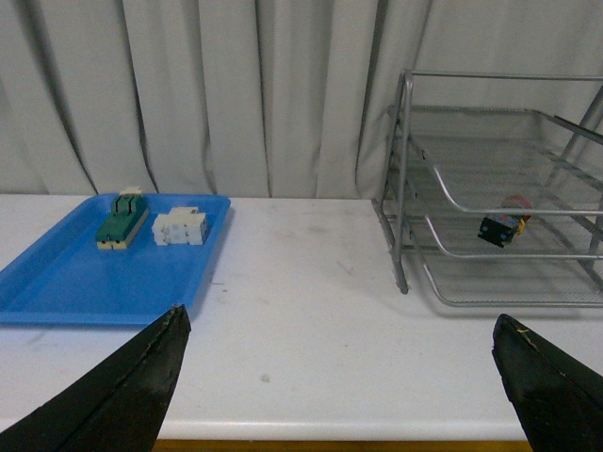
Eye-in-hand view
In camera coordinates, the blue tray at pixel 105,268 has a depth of 54.7 cm.
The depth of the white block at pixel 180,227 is 59.2 cm.
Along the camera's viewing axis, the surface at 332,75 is 61.1 cm out.
